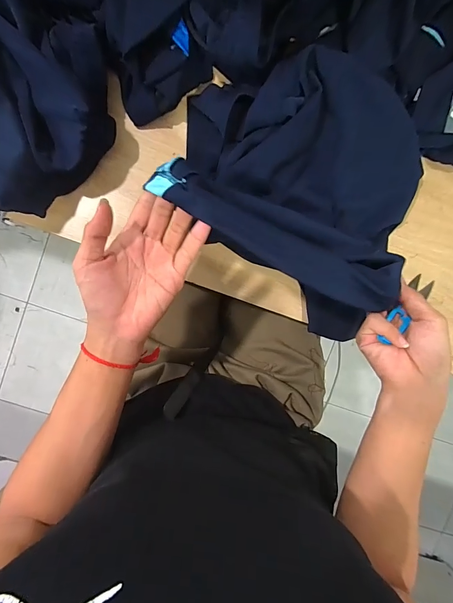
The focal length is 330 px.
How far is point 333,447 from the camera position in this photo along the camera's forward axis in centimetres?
50.6

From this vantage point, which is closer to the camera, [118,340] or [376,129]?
[118,340]

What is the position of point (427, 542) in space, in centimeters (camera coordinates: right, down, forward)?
(98.9, 118.5, 160.6)

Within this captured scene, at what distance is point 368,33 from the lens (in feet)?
1.33

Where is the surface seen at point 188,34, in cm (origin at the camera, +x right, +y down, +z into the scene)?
(-4.8, -33.6, 41.1)

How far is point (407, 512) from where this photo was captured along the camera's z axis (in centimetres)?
34.7

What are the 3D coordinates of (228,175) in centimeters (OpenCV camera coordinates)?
(0.3, -17.2, 44.5)

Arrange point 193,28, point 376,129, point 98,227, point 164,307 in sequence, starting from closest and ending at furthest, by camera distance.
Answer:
1. point 98,227
2. point 164,307
3. point 193,28
4. point 376,129

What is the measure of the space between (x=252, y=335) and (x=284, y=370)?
79 millimetres

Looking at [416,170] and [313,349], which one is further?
[313,349]

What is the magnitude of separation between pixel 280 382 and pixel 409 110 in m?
0.45

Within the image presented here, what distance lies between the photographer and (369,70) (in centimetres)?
44.1

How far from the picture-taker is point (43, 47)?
0.39m

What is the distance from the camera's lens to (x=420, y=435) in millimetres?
346

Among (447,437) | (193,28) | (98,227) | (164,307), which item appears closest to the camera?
(98,227)

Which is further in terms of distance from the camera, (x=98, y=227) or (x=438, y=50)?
(x=438, y=50)

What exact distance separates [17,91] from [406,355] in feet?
1.80

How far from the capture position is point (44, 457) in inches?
13.42

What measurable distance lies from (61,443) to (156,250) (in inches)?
8.88

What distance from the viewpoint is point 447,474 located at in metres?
1.58

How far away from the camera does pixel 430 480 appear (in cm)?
163.4

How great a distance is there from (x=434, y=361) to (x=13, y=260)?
4.752ft

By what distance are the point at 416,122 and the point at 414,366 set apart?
0.36 metres
